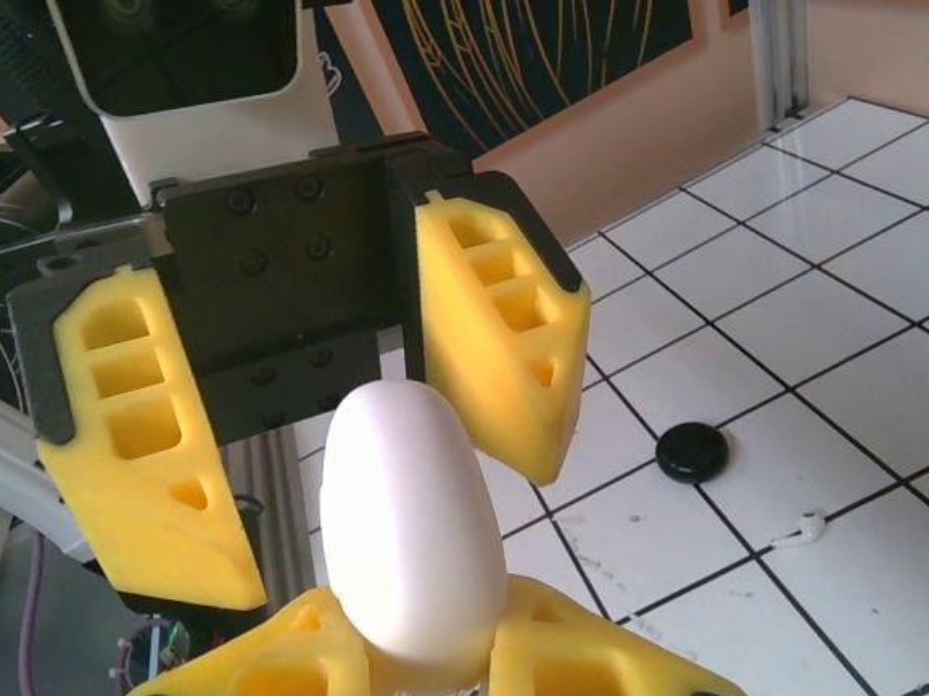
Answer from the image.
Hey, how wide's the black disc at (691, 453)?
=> 48 mm
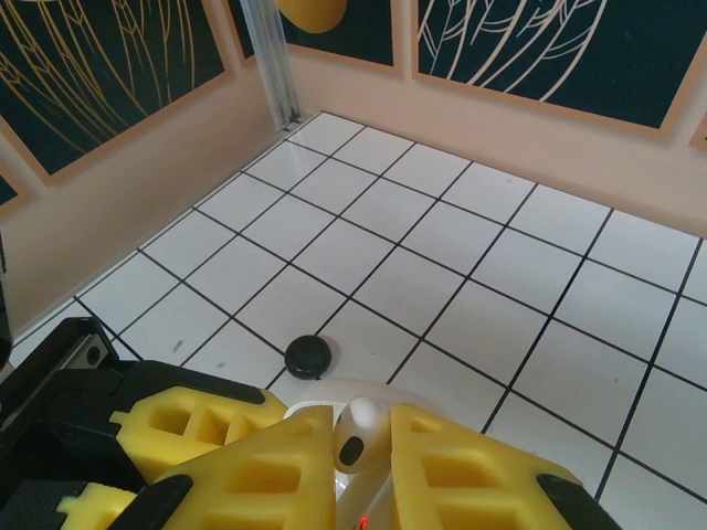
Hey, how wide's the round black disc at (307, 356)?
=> 48 mm
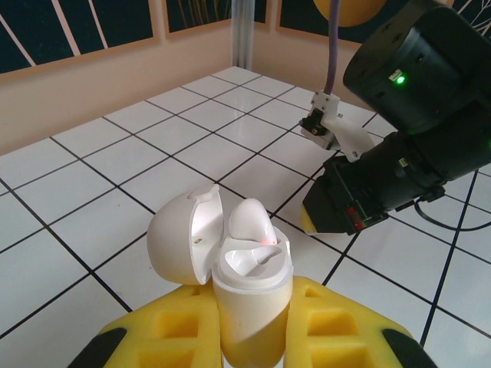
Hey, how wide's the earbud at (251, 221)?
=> 13 mm
